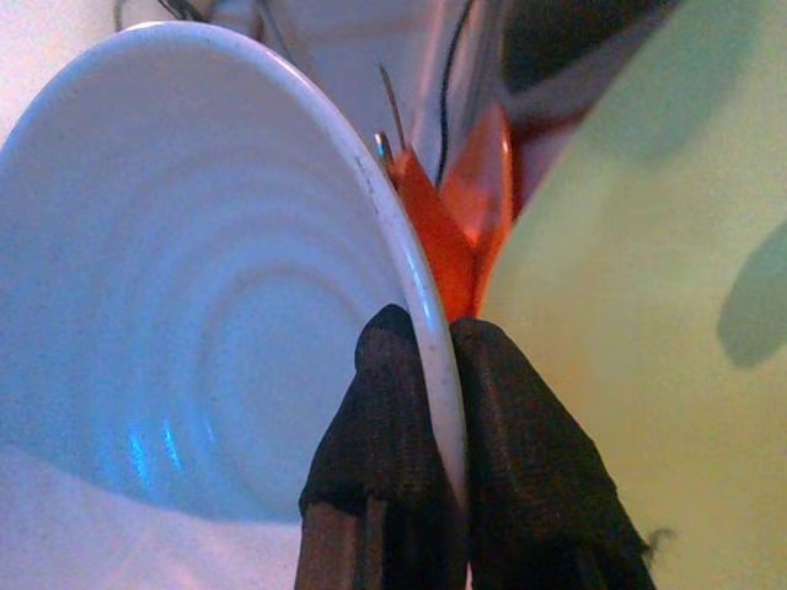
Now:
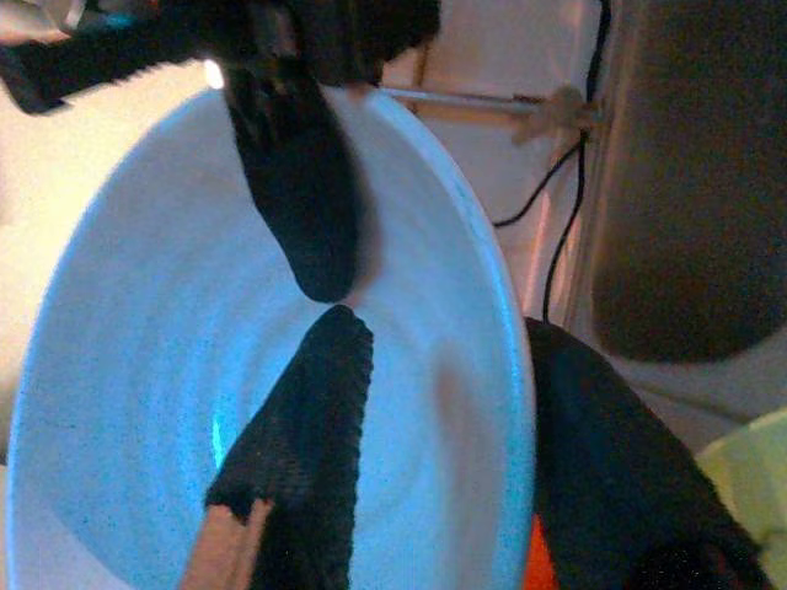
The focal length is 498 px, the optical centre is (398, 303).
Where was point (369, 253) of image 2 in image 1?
moved
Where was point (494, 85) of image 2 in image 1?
out of view
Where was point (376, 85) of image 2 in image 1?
moved
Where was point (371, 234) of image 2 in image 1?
moved
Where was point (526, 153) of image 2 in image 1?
out of view
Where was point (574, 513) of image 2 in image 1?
on the gripper
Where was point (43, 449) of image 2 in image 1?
out of view
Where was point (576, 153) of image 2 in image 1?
out of view
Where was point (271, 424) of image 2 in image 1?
on the gripper
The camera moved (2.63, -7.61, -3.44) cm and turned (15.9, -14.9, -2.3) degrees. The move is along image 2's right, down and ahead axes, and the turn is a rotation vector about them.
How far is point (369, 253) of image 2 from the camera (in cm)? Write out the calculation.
Match in image 1: it moved, so can't triangulate
Estimated depth ~ 13.2 cm
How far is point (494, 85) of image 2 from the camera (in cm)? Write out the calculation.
Match in image 1: out of view, so can't triangulate
Estimated depth ~ 55.3 cm
